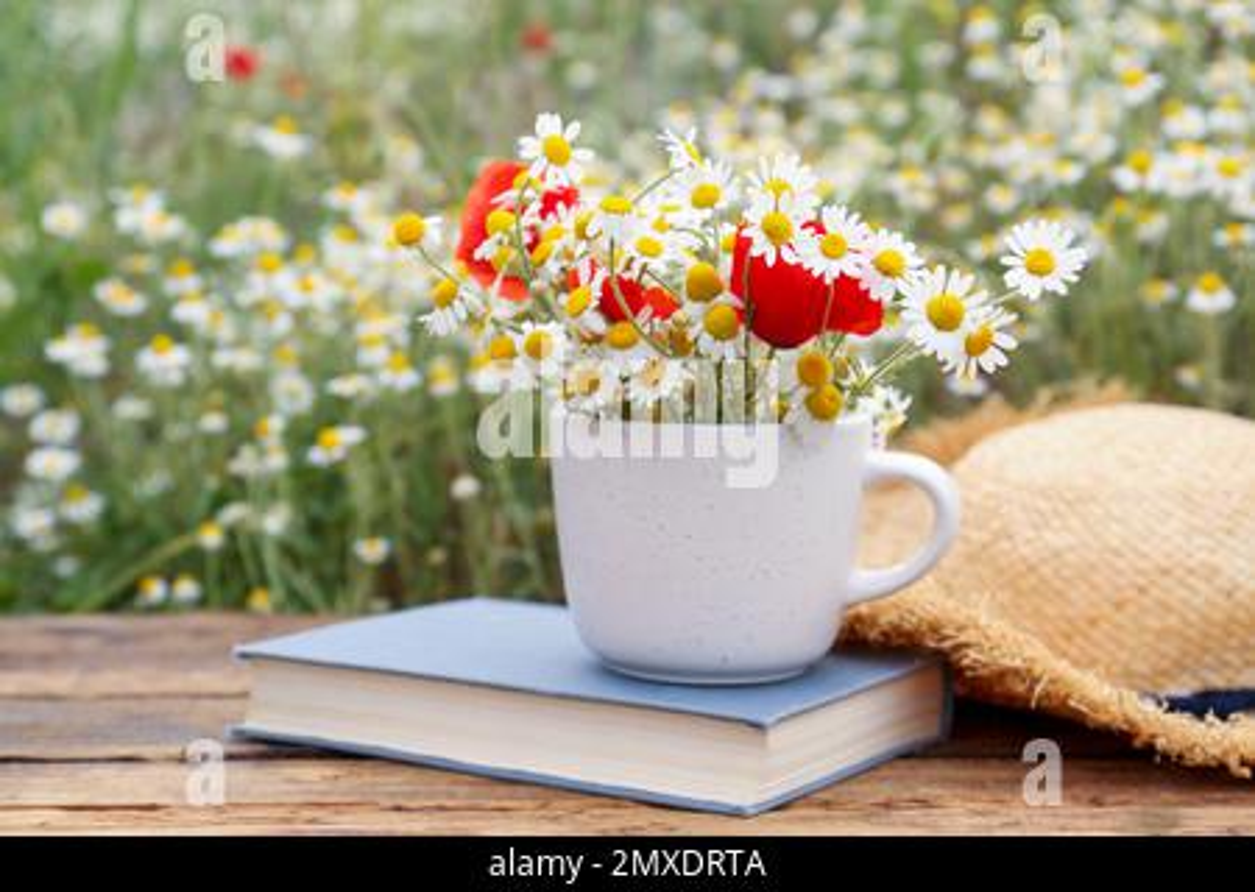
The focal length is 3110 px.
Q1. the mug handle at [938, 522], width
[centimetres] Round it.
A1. About 3 cm.

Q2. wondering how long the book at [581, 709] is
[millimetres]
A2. 216 mm, roughly.

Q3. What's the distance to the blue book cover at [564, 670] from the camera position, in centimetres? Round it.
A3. 98 cm from the camera.

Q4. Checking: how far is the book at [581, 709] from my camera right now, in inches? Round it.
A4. Estimated at 37 in.

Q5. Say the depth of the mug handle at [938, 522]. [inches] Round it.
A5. The depth is 38 in.

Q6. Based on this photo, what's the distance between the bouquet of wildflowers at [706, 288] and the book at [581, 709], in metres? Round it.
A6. Around 0.14 m, point to point.

